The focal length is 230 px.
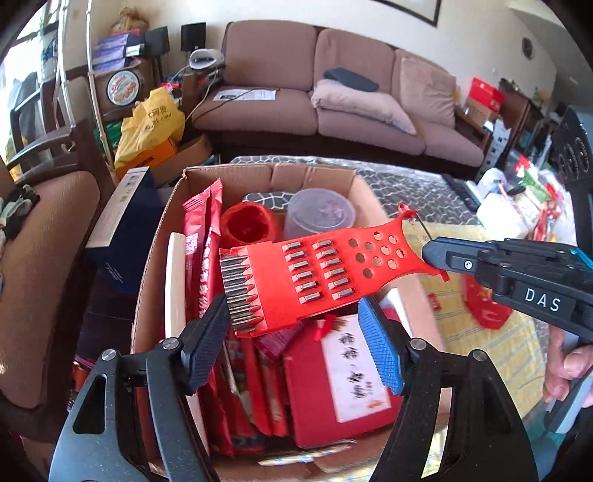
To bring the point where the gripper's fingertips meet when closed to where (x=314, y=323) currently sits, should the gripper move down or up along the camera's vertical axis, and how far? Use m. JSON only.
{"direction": "down", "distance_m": 0.042}

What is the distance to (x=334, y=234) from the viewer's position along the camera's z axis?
13.7 centimetres

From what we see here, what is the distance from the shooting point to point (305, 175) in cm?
31.5

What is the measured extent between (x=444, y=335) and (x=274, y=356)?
0.998 ft

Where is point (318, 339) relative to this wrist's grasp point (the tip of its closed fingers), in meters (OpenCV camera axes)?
(0.021, 0.054, 0.058)

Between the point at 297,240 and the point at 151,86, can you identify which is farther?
the point at 151,86

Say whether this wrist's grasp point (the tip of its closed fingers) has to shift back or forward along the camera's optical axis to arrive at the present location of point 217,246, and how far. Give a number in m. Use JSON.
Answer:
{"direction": "forward", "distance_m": 0.056}

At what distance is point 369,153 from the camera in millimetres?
1088

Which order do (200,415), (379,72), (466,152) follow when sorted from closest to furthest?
(200,415) → (466,152) → (379,72)

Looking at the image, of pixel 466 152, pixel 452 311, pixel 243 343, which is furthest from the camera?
pixel 466 152

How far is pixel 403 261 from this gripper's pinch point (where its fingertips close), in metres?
0.07

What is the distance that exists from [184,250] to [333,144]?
103.7 centimetres

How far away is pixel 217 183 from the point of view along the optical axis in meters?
0.21

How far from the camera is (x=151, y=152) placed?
0.79 meters

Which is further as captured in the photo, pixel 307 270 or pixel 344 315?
pixel 344 315

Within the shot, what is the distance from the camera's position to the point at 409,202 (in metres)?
0.54

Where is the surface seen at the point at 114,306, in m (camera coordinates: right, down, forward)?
(-0.651, 0.243, 0.614)

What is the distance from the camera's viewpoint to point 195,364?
6.6 centimetres

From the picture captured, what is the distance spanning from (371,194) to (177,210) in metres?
0.24

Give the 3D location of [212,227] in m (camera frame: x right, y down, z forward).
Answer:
(-0.072, -0.010, 0.195)

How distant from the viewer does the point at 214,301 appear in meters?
0.10

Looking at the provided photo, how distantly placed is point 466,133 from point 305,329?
6.330ft

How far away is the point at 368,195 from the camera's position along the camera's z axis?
11.36 inches

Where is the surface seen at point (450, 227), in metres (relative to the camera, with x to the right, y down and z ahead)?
(0.406, -0.030, 0.494)

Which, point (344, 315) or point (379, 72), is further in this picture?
point (379, 72)

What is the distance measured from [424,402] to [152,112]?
985mm
